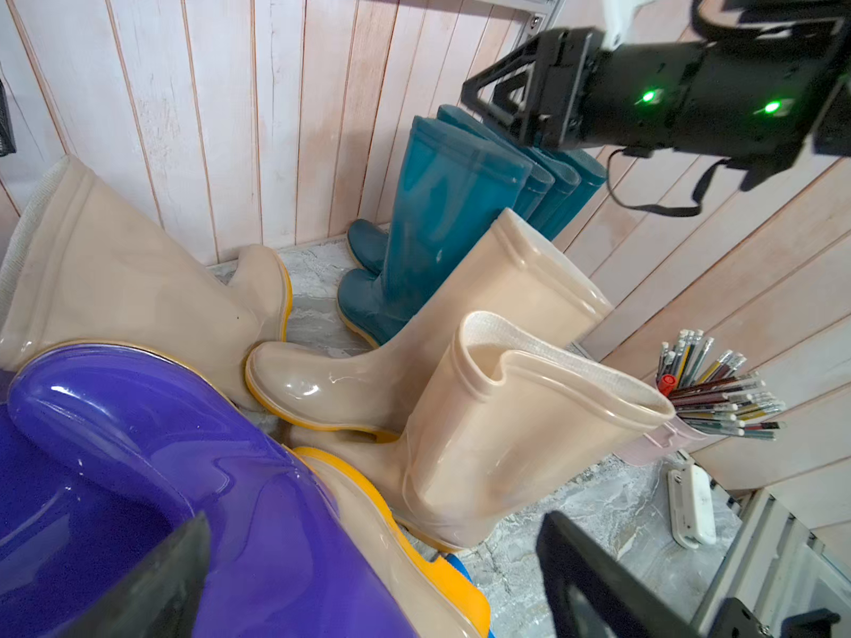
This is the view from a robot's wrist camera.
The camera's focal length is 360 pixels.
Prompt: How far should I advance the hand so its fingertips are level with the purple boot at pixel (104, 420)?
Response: Measured along the approach axis, the fingertips are short of the purple boot at pixel (104, 420) by 10.3 centimetres.

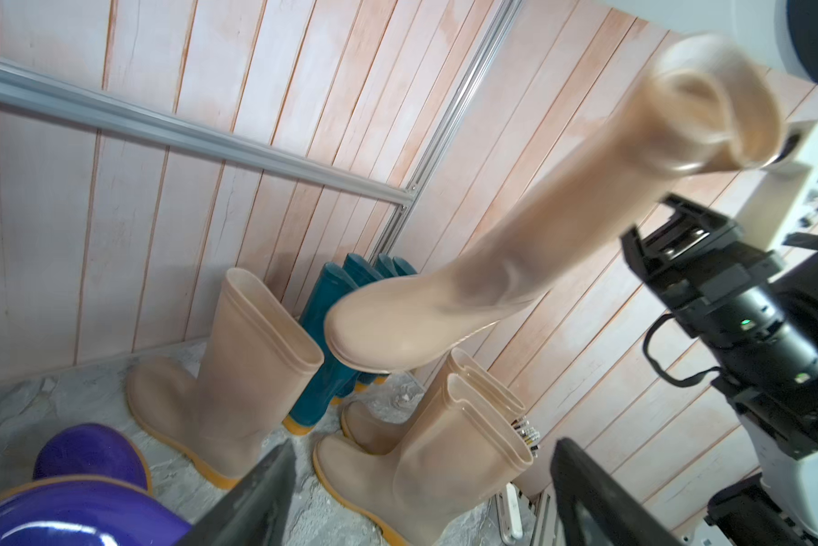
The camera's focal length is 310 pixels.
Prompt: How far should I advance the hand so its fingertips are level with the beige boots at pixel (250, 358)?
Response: Measured along the approach axis, the fingertips are short of the beige boots at pixel (250, 358) by 21.2 centimetres.

